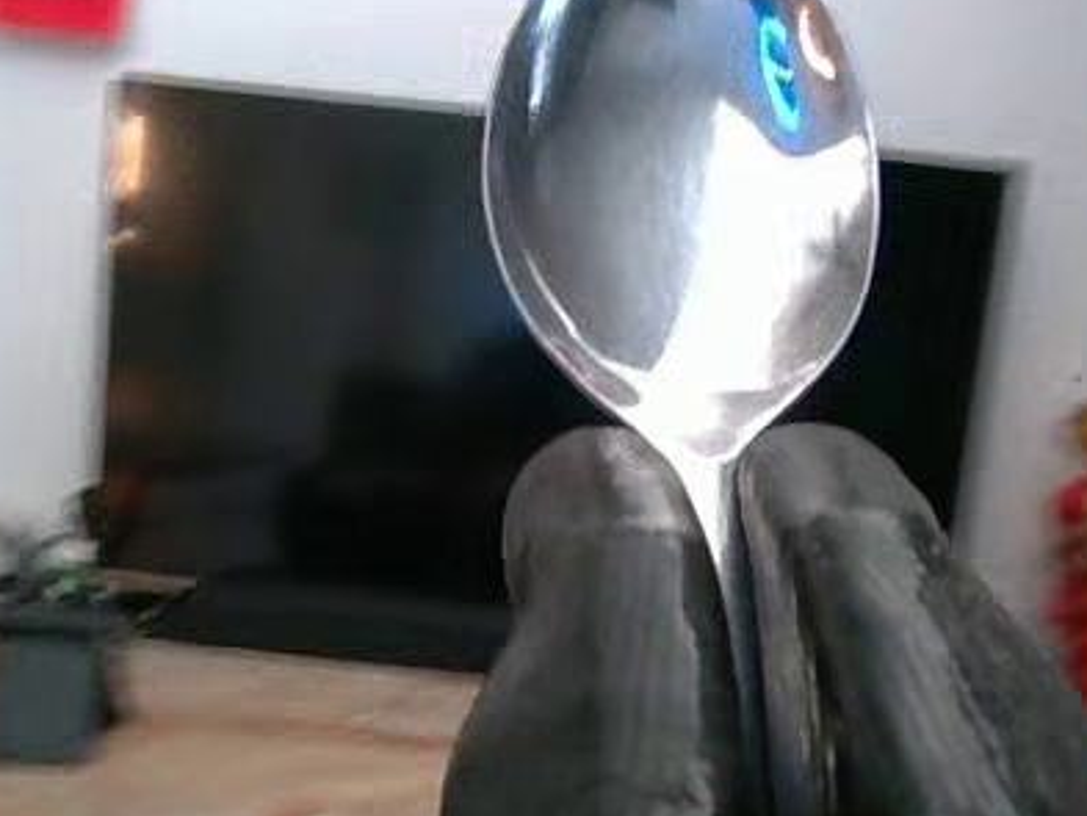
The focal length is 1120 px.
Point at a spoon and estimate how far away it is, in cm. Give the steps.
Pixel: (687, 186)
Opposite edges: (524, 312), (850, 328)
Apparent size = √((850 − 524)² + (328 − 312)²) = 326 px
Real size ≈ 3.1 cm
Depth = focal length × real size / apparent size = 1120 × 3.1 / 326 = 10.7 cm
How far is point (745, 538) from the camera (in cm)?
8.7
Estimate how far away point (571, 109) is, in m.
0.109
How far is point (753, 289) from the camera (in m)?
0.109
